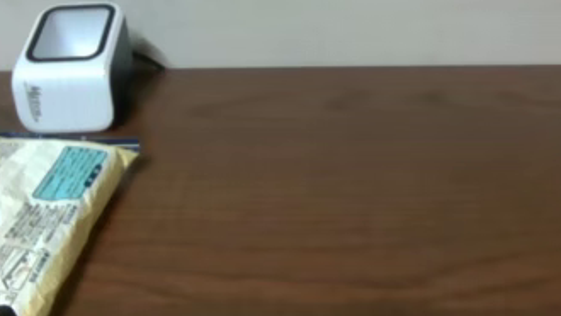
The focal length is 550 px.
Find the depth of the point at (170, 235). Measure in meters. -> Maybe 0.380 meters.
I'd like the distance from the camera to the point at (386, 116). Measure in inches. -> Around 19.9 inches.
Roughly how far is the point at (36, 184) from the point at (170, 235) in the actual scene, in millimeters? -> It comes to 97 millimeters.
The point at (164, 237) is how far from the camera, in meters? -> The point at (164, 237) sits about 0.378 meters away.
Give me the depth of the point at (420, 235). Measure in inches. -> Around 14.3 inches.
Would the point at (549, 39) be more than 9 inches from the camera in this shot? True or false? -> True.
